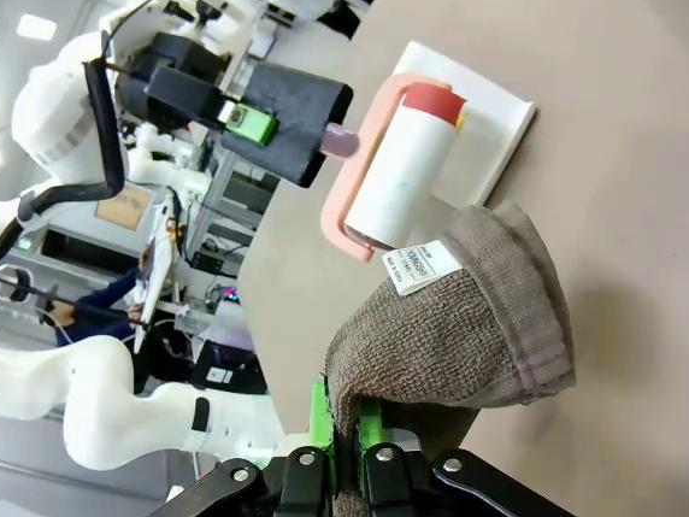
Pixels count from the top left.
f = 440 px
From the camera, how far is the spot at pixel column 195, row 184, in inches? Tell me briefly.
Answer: 75.5 inches from the camera.
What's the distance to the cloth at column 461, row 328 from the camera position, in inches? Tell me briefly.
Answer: Around 5.0 inches.
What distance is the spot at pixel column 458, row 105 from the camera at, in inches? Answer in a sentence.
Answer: It's about 10.8 inches away.
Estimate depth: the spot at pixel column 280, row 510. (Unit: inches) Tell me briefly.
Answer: Estimated at 3.3 inches.
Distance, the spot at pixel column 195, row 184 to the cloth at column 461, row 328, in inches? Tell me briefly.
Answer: Straight line: 77.2 inches.
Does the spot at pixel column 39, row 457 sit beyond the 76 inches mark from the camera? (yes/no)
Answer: Yes
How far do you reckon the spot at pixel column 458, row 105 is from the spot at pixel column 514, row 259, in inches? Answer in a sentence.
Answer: I'd say 6.8 inches.
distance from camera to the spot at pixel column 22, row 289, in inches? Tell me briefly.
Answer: About 66.9 inches from the camera.
